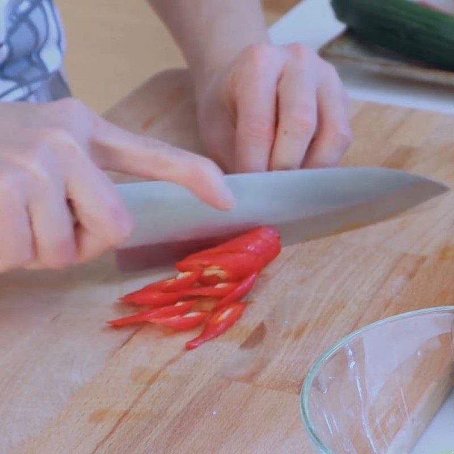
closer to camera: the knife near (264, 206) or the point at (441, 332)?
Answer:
The point at (441, 332).
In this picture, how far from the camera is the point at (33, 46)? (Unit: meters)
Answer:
Approximately 0.781 m.
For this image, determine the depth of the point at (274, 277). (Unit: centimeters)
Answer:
Approximately 68.8 cm.
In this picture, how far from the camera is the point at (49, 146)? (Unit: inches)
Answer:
Approximately 24.0 in.
